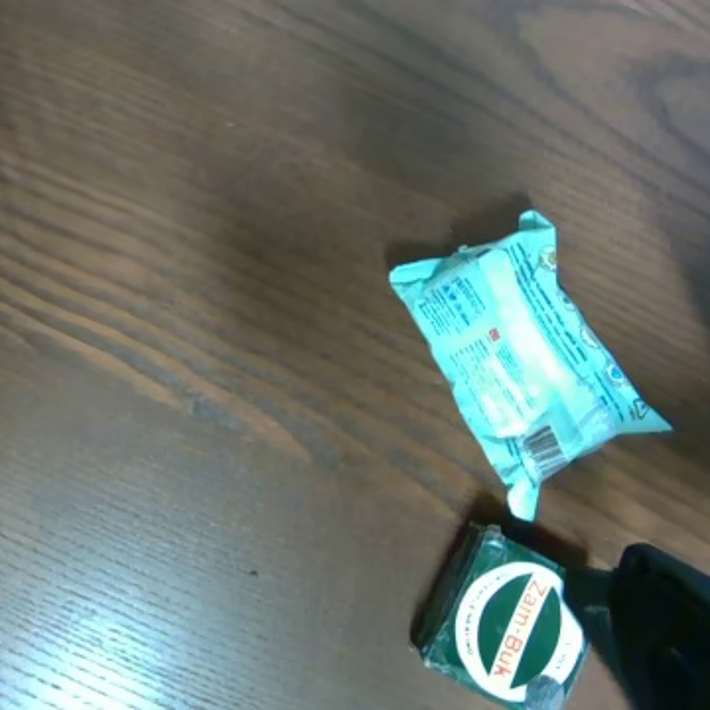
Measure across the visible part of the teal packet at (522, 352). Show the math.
Actual span: about 10.1 cm
Edges: (463, 250), (582, 454)
Span in the image = sqrt((582 - 463)^2 + (454 - 250)^2) = 236 px
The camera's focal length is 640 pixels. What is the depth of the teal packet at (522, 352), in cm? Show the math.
Distance = focal length * actual span / span in the image = 640 * 10.1 / 236 = 27.4 cm
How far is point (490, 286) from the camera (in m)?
0.281
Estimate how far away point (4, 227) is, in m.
0.296
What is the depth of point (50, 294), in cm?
29.3
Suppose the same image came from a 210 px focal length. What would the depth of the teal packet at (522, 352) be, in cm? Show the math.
Distance = focal length * actual span / span in the image = 210 * 10.1 / 236 = 9.0 cm
